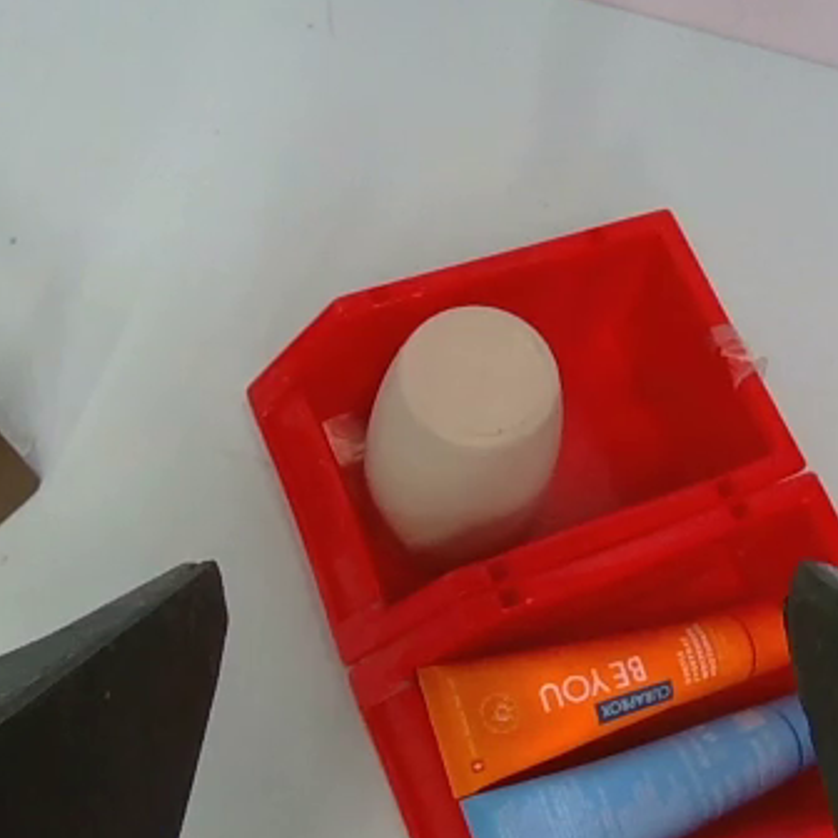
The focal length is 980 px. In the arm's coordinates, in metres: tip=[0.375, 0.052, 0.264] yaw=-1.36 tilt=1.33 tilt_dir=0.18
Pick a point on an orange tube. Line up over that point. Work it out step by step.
Orange tube: at (612, 687)
Spot straight below the gripper: (430, 774)
Gap right in the image ≈ 0.064 m
Gap up in the image ≈ 0.031 m
Image right, in the arm's axes = (cos(yaw), sin(yaw)) = (cos(-1.36), sin(-1.36)) = (0.209, -0.978)
Image up, in the arm's axes = (-sin(yaw), cos(yaw)) = (0.978, 0.209)
Move = gap right · image right + gap up · image up = 0.064 · (0.209, -0.978) + 0.031 · (0.978, 0.209) = (0.044, -0.056) m
Target = tip + move = (0.375, 0.052) + (0.044, -0.056) = (0.419, -0.004) m
Distance to move = √(0.044² + (-0.056)²) = 0.071 m
Lined up before the move (within 0.02 m)? 0.071 ≥ 0.02, so no
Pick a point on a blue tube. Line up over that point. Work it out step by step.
Blue tube: at (637, 816)
Spot straight below the gripper: (430, 774)
Gap right in the image ≈ 0.072 m
Gap up in the image ≈ -0.012 m
Image right, in the arm's axes = (cos(yaw), sin(yaw)) = (cos(-1.36), sin(-1.36)) = (0.209, -0.978)
Image up, in the arm's axes = (-sin(yaw), cos(yaw)) = (0.978, 0.209)
Move = gap right · image right + gap up · image up = 0.072 · (0.209, -0.978) + (-0.012) · (0.978, 0.209) = (0.003, -0.073) m
Target = tip + move = (0.375, 0.052) + (0.003, -0.073) = (0.378, -0.021) m
Distance to move = √(0.003² + (-0.073)²) = 0.073 m
Lined up before the move (within 0.02 m)? 0.073 ≥ 0.02, so no
